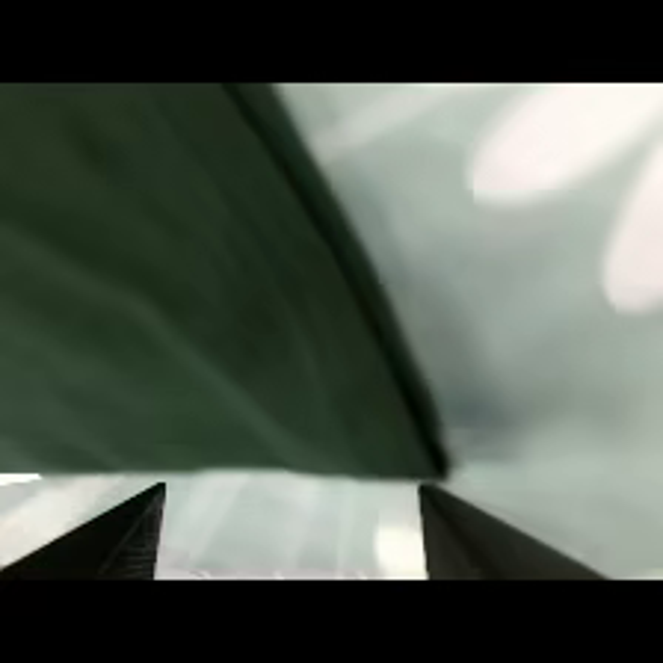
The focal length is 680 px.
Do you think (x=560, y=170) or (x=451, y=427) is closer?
(x=560, y=170)

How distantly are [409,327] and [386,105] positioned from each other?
0.05m

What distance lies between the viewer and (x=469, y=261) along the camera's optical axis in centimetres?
13.9

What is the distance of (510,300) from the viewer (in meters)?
0.14

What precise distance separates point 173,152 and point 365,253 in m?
0.05

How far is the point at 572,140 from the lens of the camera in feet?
0.38

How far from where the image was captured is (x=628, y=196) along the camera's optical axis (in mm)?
119

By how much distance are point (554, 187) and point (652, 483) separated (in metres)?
0.08

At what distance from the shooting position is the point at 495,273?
0.454 ft

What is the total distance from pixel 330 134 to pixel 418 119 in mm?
18

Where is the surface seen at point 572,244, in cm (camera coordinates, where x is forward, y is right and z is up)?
(12.9, 5.4, 2.4)

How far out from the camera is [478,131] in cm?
12.2

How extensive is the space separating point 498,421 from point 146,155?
0.10 m

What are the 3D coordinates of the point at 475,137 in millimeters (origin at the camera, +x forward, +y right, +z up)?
(123, 34, 42)

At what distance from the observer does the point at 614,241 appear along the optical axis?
4.95 inches

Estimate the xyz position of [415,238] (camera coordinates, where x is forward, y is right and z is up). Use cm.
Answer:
(13.9, 2.6, 2.7)

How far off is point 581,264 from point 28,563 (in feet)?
0.41

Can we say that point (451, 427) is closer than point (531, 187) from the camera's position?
No

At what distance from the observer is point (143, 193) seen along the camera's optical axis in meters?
0.16

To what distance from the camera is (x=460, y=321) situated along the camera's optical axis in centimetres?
15.0
